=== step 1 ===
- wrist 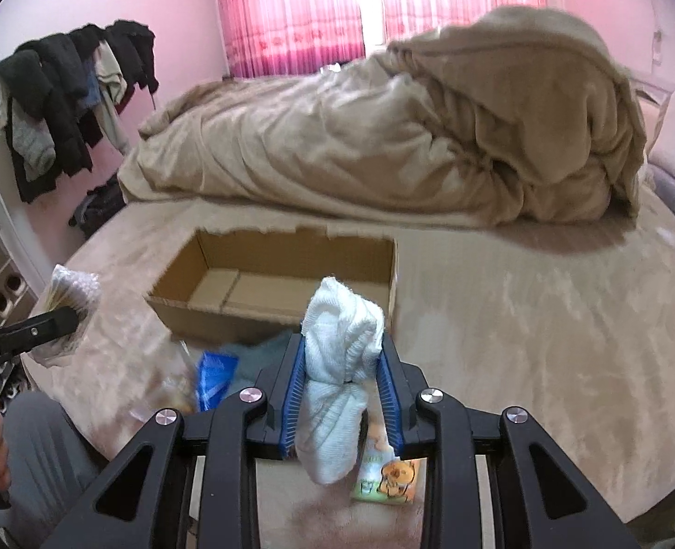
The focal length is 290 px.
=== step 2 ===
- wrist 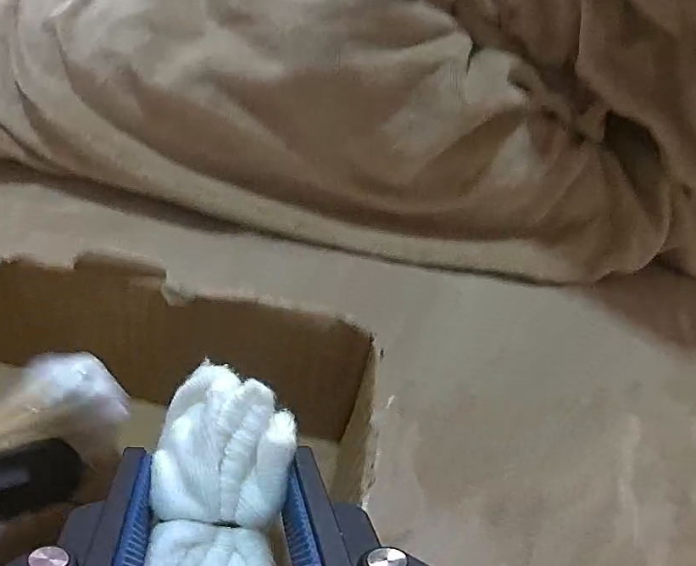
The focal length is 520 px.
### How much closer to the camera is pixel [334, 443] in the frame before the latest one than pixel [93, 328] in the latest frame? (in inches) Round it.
3 in

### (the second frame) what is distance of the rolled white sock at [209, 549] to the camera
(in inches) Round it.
4 in

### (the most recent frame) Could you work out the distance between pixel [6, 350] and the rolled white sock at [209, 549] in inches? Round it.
7 in

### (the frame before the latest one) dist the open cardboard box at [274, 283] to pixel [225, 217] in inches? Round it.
9 in

